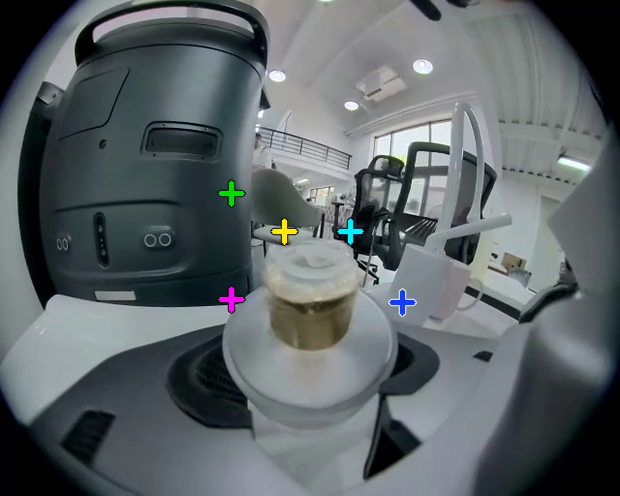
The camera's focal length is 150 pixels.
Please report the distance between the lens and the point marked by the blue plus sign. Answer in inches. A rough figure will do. 5 inches
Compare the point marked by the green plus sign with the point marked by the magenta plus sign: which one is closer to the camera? the point marked by the green plus sign
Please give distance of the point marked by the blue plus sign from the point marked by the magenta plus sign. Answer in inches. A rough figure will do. 12 inches
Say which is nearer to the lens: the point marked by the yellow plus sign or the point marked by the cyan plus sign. the point marked by the yellow plus sign
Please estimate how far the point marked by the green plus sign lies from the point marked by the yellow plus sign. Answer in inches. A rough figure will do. 21 inches
